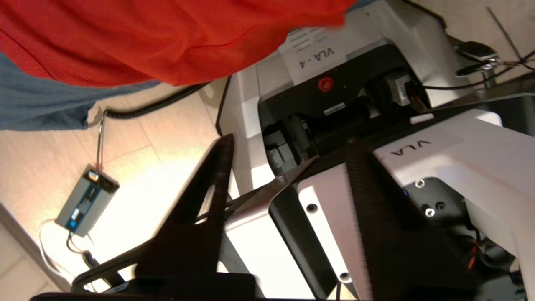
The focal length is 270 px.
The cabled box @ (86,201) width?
Maybe 11.4 cm.

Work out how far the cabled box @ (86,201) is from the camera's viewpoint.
Somewhere near 88.1 cm.

